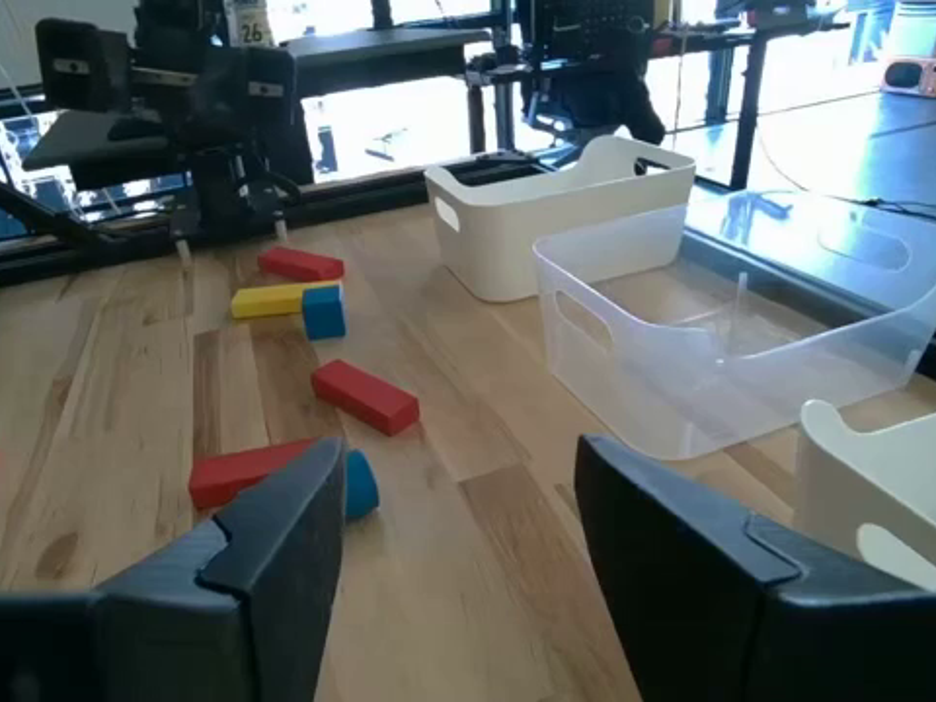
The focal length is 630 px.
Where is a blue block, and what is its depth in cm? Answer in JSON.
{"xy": [324, 299], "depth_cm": 47.3}
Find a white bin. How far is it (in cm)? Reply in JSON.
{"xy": [683, 351], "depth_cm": 28.4}
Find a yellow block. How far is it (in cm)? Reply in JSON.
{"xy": [260, 301], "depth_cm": 51.7}
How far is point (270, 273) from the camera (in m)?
0.61
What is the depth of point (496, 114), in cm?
273.2
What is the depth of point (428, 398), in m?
0.40
